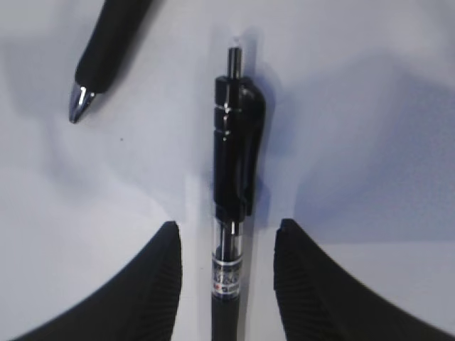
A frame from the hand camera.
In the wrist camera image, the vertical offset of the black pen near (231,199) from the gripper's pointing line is 0.5 in up.
